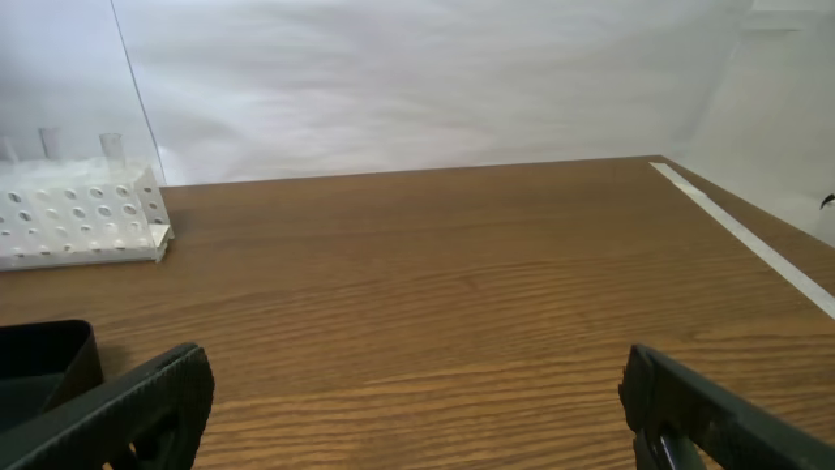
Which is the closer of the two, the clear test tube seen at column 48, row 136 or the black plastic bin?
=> Measured from the camera, the closer of the clear test tube seen at column 48, row 136 and the black plastic bin is the black plastic bin.
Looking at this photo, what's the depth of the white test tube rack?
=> The camera's distance to the white test tube rack comes out to 393 mm.
